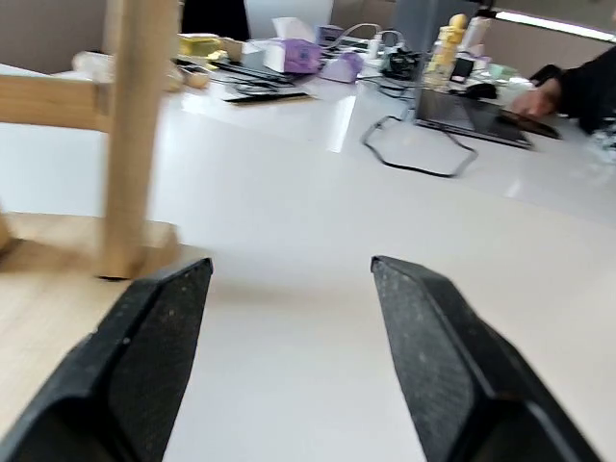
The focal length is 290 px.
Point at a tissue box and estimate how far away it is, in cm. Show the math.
Position in the image: (290, 55)
Endpoints: (265, 54), (320, 57)
Size in pixels = sqrt((320 - 265)^2 + (57 - 54)^2) = 55 px
True size: about 14.1 cm
Distance = focal length * true size / size in pixels = 290 * 14.1 / 55 = 74.3 cm
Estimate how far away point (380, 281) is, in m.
0.10
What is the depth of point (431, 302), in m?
0.07
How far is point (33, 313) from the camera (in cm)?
17.8
